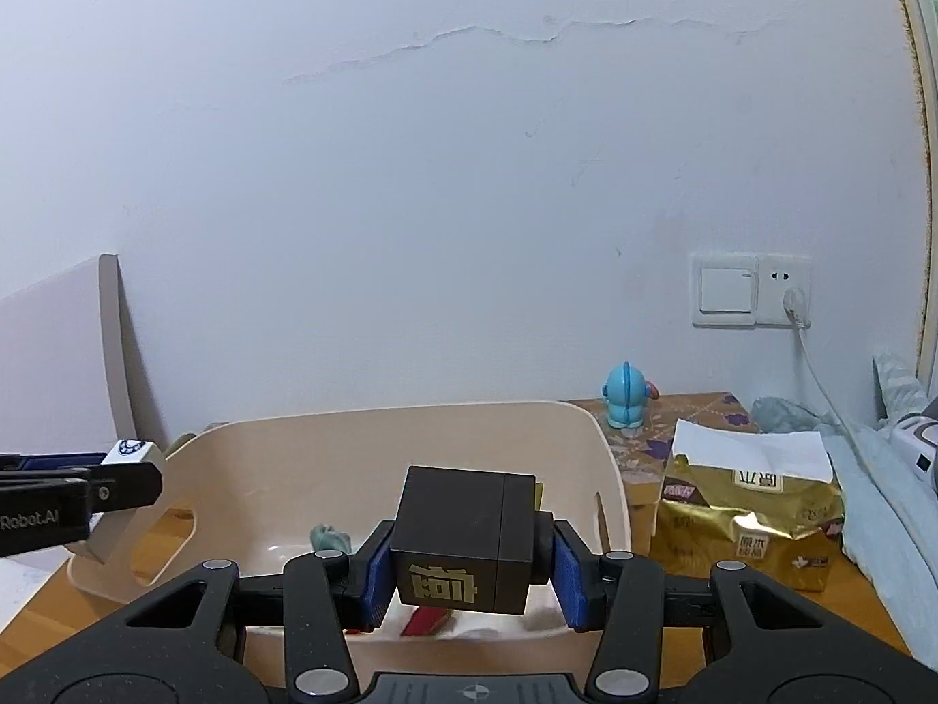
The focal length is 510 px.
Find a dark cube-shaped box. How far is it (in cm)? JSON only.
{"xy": [463, 532], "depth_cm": 12.4}
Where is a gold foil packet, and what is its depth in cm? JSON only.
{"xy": [780, 526], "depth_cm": 27.6}
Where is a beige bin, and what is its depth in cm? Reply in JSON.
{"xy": [258, 483], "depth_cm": 38.5}
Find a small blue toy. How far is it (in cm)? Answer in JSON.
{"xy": [625, 390], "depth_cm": 52.3}
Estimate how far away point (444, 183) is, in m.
0.54
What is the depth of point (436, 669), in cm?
16.7
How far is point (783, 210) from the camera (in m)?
0.51
